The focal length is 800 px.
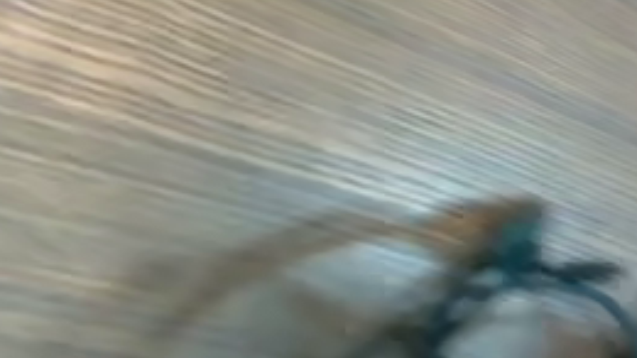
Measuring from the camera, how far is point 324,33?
10.11 inches

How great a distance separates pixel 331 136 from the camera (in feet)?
0.857

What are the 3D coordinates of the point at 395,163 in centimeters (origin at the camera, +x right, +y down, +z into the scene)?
(2.5, -0.5, 27.5)

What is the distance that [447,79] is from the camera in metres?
0.283

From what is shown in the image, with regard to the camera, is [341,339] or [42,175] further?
[341,339]

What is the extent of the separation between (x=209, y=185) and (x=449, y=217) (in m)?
0.093

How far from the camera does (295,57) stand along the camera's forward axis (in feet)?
0.827

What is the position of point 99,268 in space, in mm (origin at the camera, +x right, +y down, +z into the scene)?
(-64, 26, 223)

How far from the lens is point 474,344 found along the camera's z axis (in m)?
0.300

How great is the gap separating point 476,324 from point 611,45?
0.394ft

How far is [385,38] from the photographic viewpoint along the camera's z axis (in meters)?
0.269

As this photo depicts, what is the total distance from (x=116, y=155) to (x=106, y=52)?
0.095 ft

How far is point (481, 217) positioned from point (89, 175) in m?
0.145

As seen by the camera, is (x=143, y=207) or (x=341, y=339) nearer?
(x=143, y=207)

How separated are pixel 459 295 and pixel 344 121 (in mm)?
81

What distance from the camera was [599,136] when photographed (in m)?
0.324

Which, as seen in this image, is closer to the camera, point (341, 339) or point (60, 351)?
point (60, 351)

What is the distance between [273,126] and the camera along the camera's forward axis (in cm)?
25.0

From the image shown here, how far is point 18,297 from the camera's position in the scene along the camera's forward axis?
0.694 feet

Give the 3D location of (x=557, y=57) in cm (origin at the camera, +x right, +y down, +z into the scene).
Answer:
(8.7, -4.4, 31.0)

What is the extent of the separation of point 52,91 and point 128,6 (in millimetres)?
33
